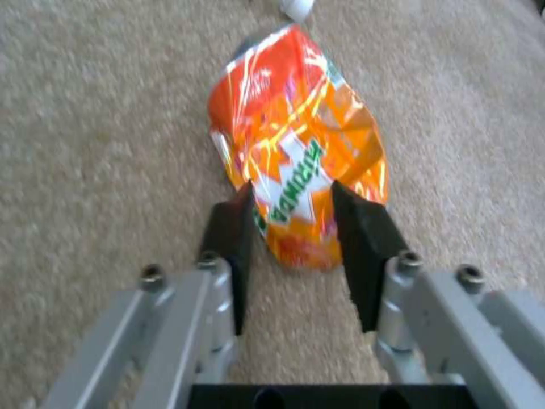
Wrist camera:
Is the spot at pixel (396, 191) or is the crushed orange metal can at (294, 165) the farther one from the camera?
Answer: The spot at pixel (396, 191)
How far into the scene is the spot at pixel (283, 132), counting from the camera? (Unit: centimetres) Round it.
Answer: 15 centimetres
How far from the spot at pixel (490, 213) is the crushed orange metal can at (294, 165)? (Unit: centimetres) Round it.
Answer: 27 centimetres
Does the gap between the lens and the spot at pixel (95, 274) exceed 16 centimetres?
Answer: No
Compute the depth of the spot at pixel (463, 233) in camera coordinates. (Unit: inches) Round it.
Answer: 10 inches
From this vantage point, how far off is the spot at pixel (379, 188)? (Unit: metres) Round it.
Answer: 0.16 metres
